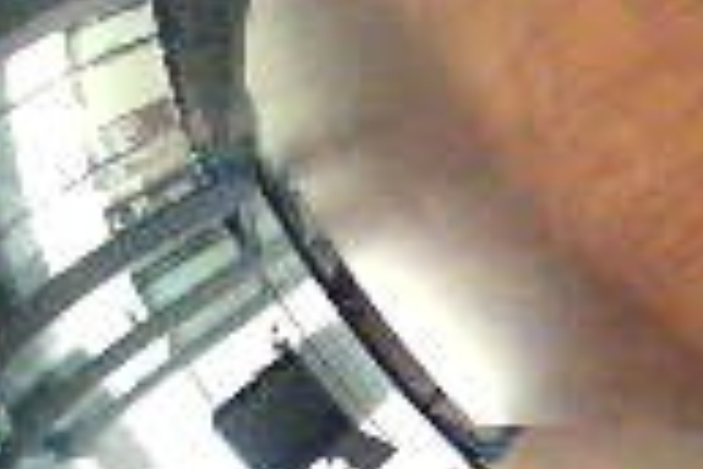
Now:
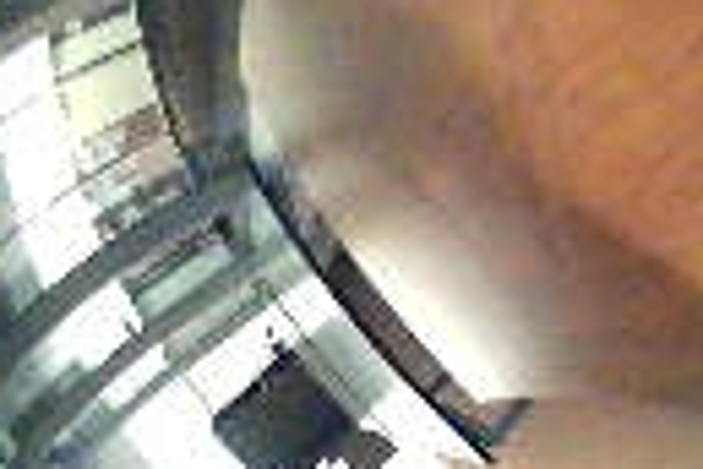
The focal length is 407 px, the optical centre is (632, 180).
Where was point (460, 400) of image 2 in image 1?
[456, 416]
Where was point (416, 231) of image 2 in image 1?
[418, 244]
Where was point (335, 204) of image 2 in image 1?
[335, 213]
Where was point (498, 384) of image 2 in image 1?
[494, 403]
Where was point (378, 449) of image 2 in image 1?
[377, 451]
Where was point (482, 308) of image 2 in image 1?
[481, 326]
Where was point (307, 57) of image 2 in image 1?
[315, 60]
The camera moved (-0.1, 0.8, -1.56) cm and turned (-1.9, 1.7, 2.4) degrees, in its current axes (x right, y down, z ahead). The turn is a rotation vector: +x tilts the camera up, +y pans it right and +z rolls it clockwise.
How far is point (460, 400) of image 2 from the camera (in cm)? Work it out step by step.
Same point in image 1: (456, 416)
Lens distortion: too large to triangulate
Depth: about 250.1 cm
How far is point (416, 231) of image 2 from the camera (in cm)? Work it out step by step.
Same point in image 1: (418, 244)
Lens distortion: too large to triangulate
Depth: about 37.2 cm
